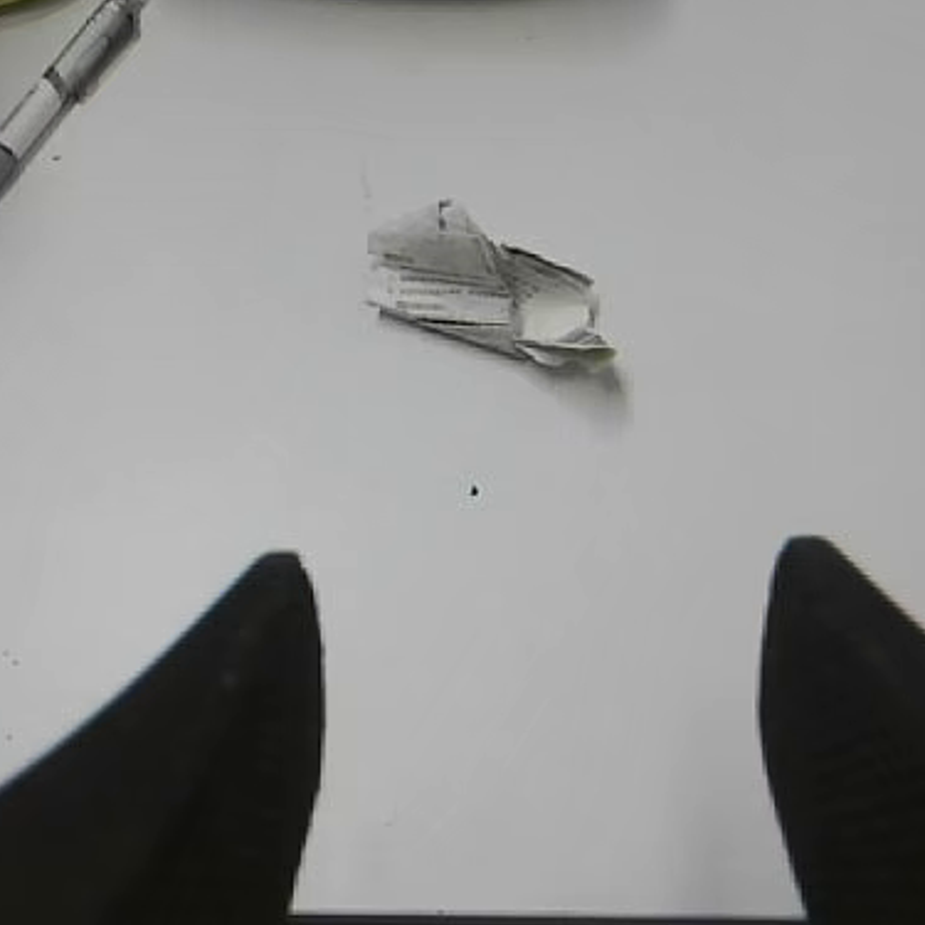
The object referred to as the paper at column 484, row 289 is roughly 7.8cm long.
To grasp the paper at column 484, row 289, the gripper must open about 3.4cm.
